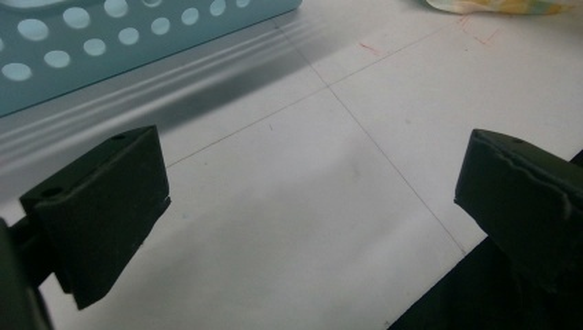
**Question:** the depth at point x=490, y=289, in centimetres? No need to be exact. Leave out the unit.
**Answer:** 13

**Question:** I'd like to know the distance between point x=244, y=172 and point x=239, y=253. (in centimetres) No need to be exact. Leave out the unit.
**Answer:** 4

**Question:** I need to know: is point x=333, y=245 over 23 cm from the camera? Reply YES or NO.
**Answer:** NO.

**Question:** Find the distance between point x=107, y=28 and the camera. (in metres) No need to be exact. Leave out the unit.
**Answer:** 0.12

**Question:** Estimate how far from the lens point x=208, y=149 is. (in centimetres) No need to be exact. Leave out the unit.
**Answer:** 14

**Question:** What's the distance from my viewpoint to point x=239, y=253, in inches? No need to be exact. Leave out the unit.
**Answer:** 5

